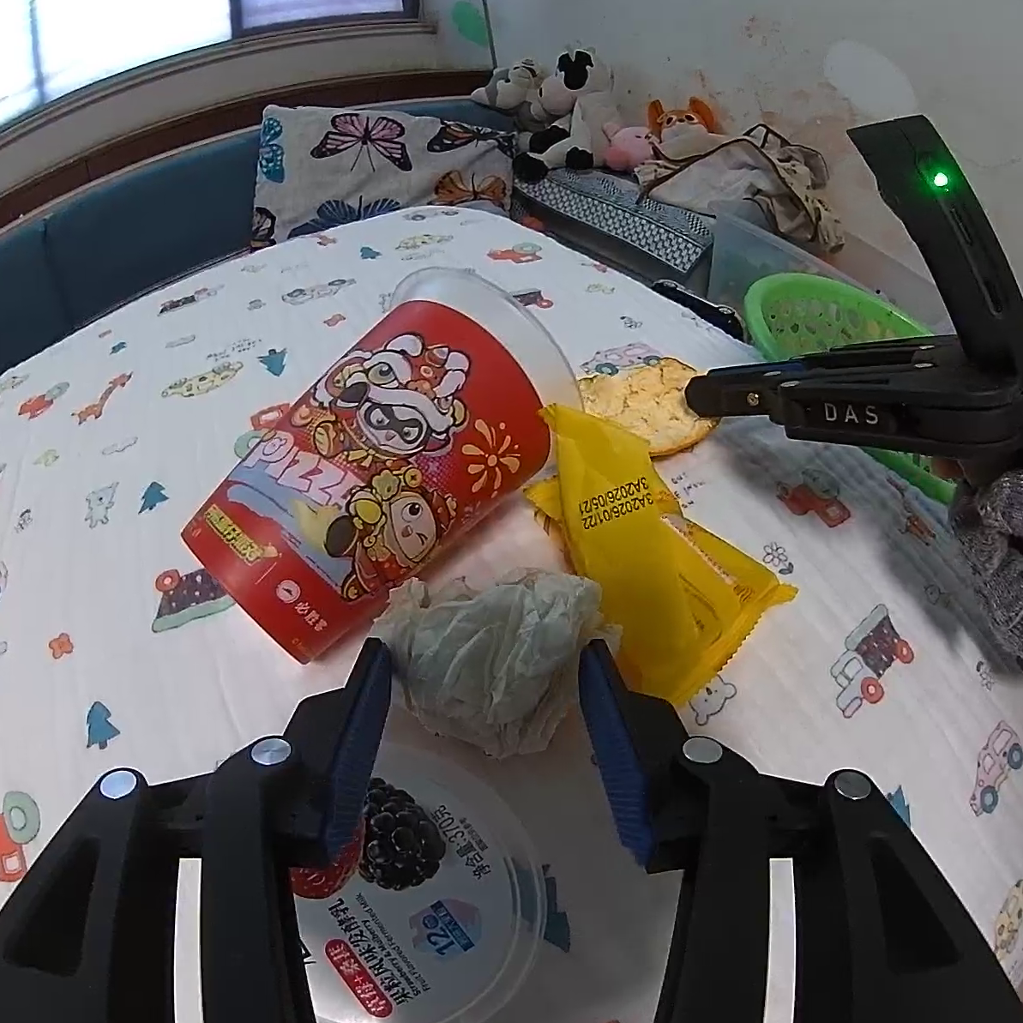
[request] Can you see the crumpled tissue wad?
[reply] yes
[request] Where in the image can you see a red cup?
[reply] (370, 472)
